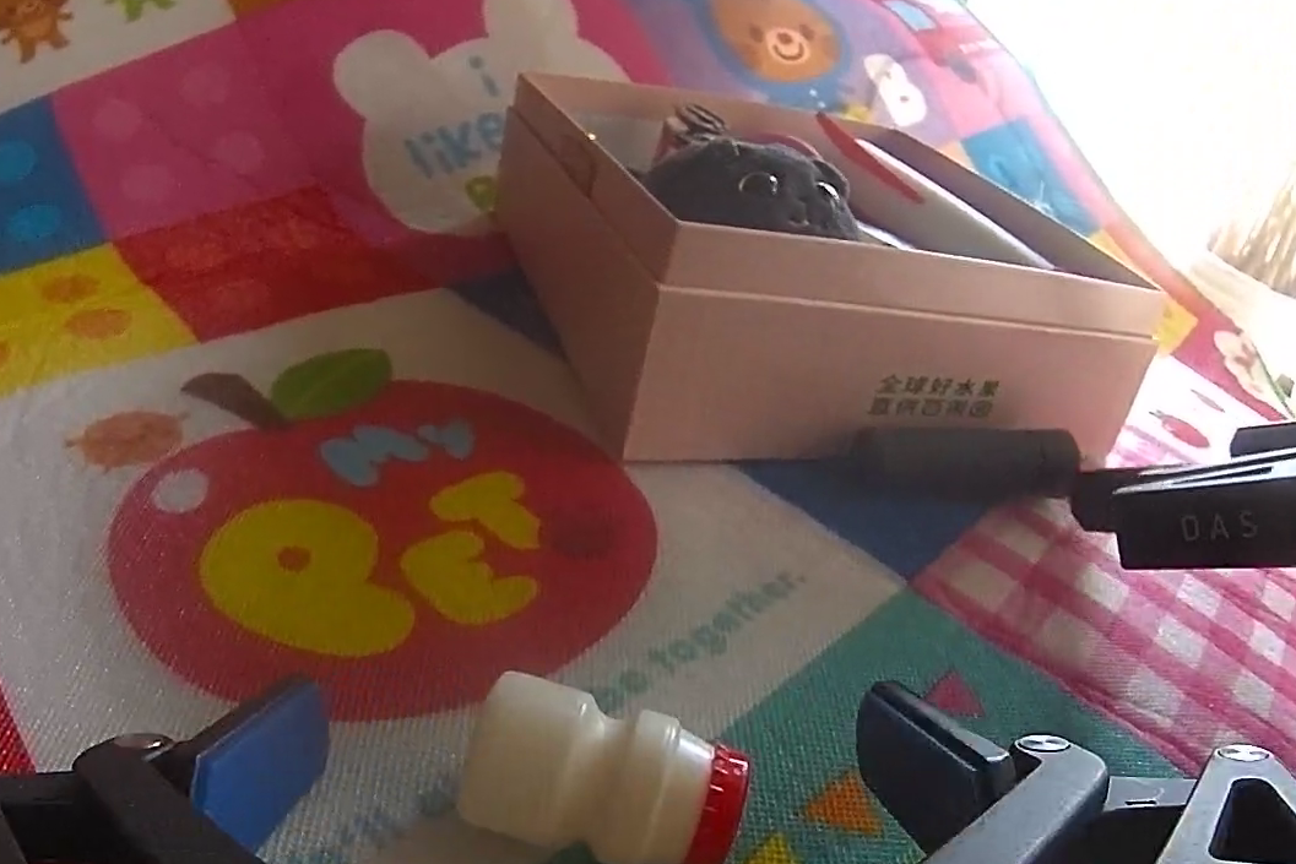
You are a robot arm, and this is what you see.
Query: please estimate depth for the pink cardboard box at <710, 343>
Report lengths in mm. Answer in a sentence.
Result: The depth of the pink cardboard box at <710, 343> is 233 millimeters.
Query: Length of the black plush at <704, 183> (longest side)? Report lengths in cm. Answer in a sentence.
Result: The object referred to as the black plush at <704, 183> is roughly 5.7 centimeters long.
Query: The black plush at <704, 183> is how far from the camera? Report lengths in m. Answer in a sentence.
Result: The z-distance from the camera to the black plush at <704, 183> is 0.237 meters.
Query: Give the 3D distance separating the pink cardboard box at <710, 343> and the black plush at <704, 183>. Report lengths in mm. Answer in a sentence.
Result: Taking depth into account, the pink cardboard box at <710, 343> and the black plush at <704, 183> are 45 millimeters apart.
